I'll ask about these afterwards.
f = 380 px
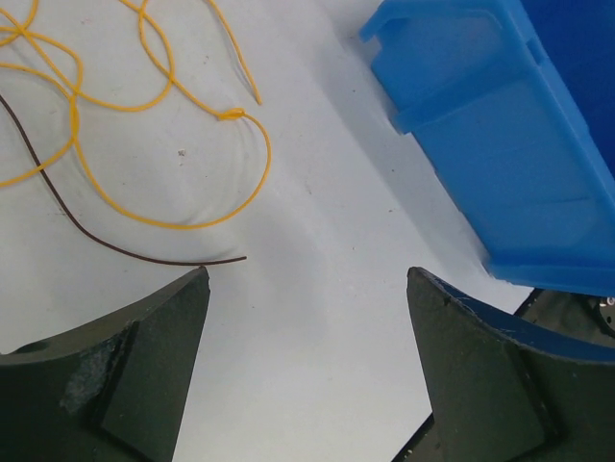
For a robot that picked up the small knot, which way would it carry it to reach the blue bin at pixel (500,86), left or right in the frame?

Right.

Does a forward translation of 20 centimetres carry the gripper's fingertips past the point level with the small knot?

Yes.

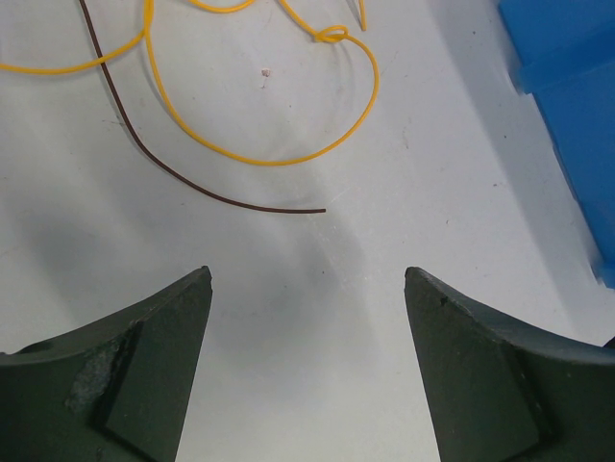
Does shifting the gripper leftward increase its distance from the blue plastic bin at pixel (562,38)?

Yes.

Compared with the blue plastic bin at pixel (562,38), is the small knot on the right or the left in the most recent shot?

Left.

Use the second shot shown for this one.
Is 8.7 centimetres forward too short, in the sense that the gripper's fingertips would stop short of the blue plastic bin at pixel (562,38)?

Yes.

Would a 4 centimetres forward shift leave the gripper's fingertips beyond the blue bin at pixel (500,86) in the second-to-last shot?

No.

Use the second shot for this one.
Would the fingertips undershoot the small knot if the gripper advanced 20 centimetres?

No.

